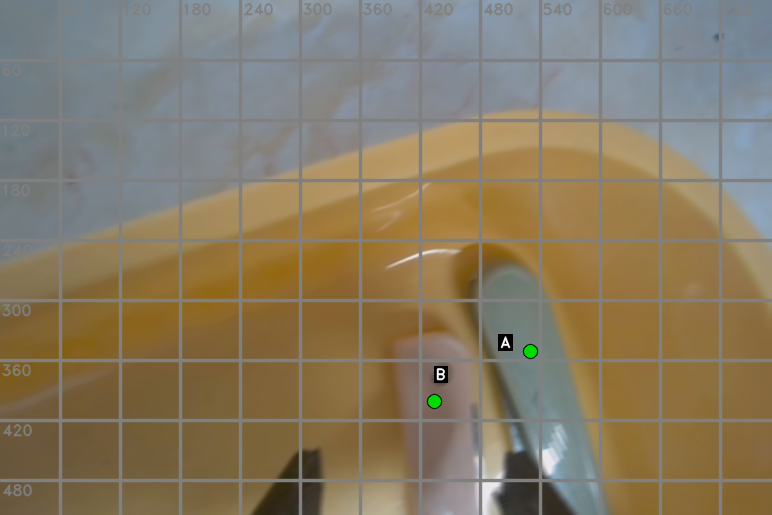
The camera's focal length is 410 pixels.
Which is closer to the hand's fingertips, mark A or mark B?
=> Mark B
